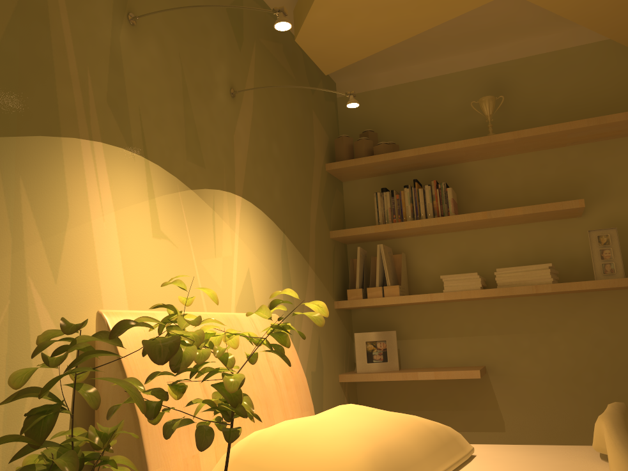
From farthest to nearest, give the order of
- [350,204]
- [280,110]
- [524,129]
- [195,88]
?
[350,204] > [524,129] > [280,110] > [195,88]

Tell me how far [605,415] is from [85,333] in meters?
1.49

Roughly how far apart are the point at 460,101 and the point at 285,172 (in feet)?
4.22

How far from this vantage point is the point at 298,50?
10.2ft

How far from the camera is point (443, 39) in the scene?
10.5ft

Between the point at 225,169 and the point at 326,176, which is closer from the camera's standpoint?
the point at 225,169

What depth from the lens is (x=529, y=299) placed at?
307cm

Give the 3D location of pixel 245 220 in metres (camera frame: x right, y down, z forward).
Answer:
(-0.28, -0.06, 2.30)

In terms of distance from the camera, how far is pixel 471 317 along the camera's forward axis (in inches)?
125

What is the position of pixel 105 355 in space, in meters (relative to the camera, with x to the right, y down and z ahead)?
(-0.25, 0.14, 0.68)

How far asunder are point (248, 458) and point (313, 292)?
1513mm

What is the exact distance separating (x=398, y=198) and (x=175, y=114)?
5.23ft

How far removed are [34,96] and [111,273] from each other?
486mm

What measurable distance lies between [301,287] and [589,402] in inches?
63.0

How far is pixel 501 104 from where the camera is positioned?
3.27 meters

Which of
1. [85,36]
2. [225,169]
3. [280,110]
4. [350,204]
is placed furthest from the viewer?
[350,204]

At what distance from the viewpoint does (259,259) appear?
2.37 meters

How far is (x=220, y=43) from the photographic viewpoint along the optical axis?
228 cm

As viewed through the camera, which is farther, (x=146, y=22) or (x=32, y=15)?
(x=146, y=22)

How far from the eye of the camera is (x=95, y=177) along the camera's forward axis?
5.02ft

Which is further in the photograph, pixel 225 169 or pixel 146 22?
pixel 225 169

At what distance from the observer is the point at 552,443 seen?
9.63 feet

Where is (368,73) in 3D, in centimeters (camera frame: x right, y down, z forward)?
(34, -102, 358)
